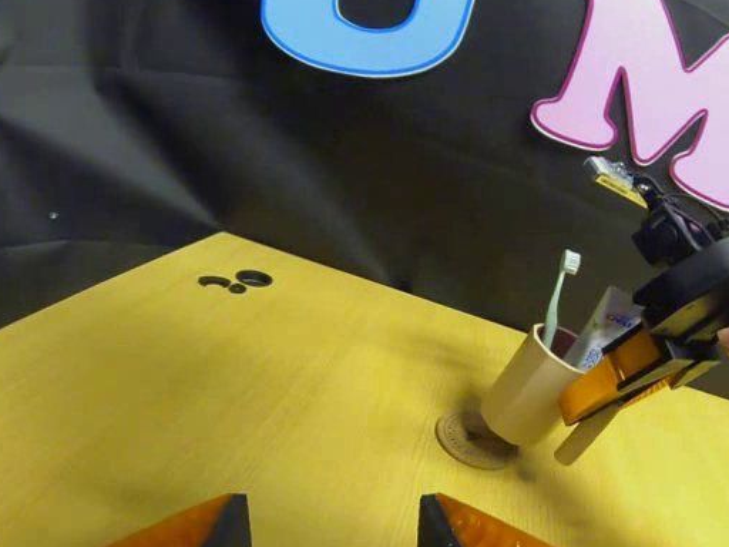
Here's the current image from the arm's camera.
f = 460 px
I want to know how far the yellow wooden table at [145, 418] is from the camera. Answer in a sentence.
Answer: The depth is 33.2 cm.
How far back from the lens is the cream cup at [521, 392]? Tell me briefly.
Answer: Around 36.5 cm.
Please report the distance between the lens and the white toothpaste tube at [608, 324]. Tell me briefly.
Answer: 34.6 cm from the camera.
